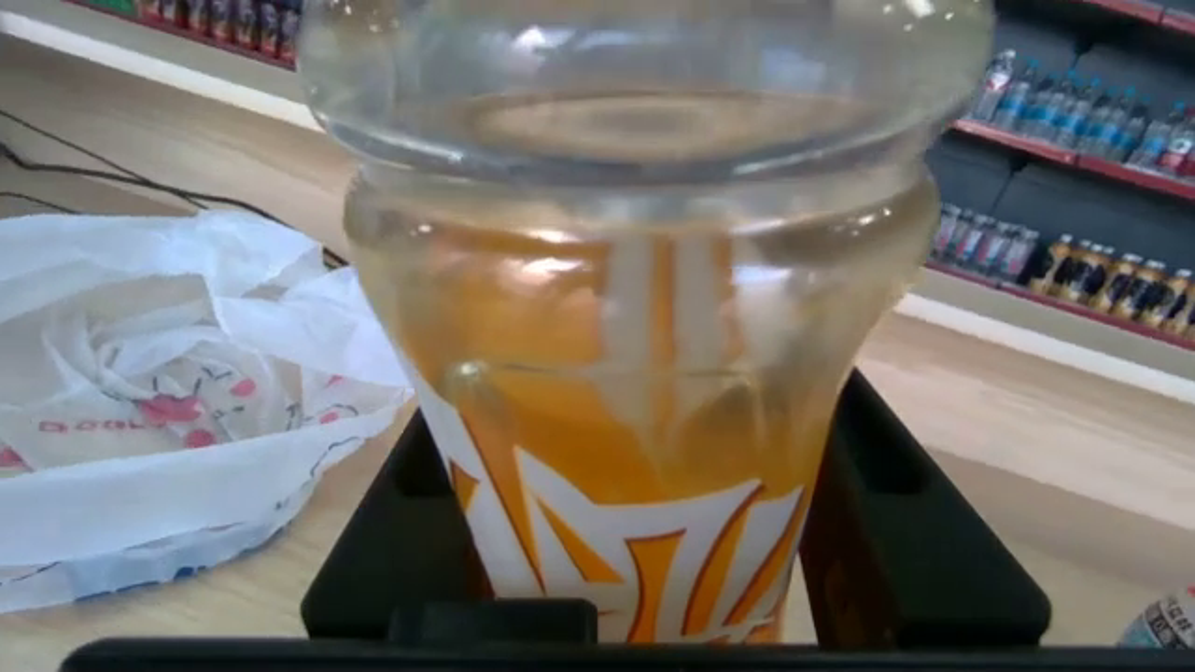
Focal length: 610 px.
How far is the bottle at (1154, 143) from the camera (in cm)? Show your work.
Actual size ≈ 19.1 cm
Opposite edges: (1141, 166), (1178, 103)
Size in pixels = sqrt((1178 - 1141)^2 + (166 - 103)^2) = 73 px
Distance = focal length * actual size / size in pixels = 610 * 19.1 / 73 = 159.6 cm
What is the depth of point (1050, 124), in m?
1.63
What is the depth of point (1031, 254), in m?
1.75
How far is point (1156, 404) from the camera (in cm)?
56.0
